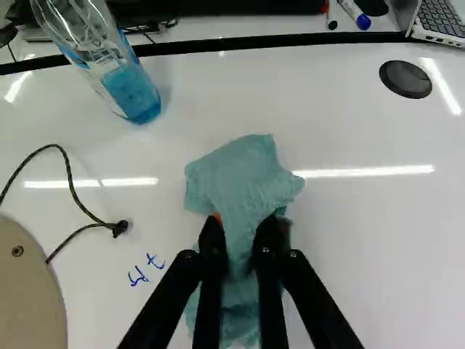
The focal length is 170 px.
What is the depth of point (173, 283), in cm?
10.4
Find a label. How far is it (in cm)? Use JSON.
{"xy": [96, 81], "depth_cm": 19.2}
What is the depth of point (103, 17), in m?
0.162
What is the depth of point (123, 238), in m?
0.205
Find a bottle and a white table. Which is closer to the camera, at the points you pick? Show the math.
Bottle: at (135, 93), depth ≈ 22.2 cm
White table: at (371, 255), depth ≈ 19.4 cm
Comparison: 19.4 < 22.2
Closer to the camera: white table
